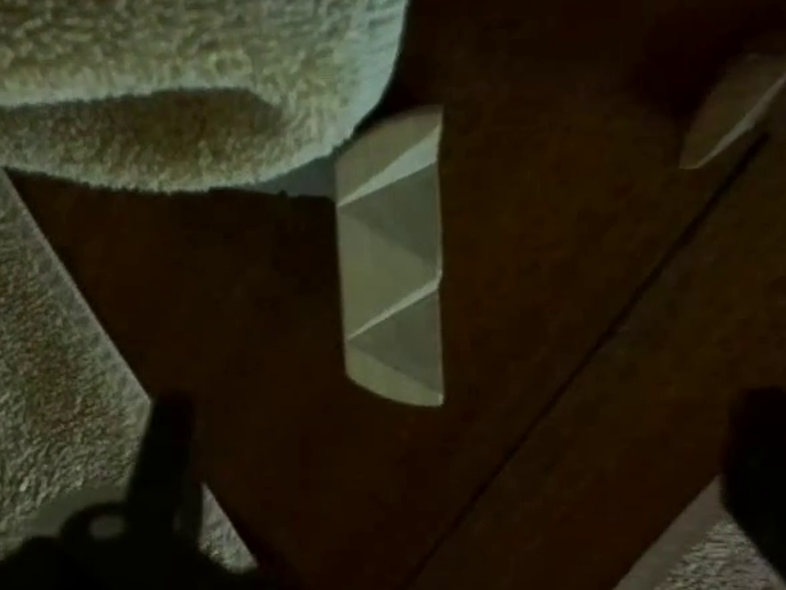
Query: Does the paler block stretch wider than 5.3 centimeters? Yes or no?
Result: no
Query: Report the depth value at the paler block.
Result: The paler block appears at a camera distance of 21.9 centimeters.
